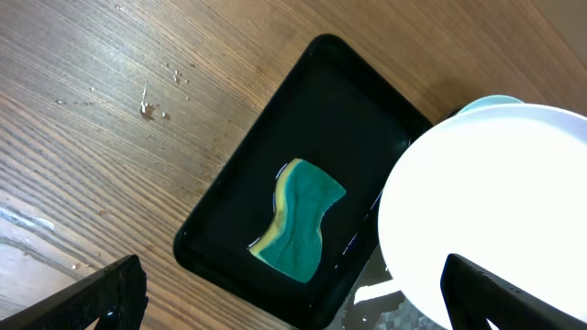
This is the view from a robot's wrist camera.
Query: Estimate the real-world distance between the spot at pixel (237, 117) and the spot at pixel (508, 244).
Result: around 272 mm
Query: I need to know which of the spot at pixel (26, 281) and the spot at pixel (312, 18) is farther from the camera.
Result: the spot at pixel (312, 18)
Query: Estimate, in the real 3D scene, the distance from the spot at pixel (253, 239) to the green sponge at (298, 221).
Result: around 53 mm
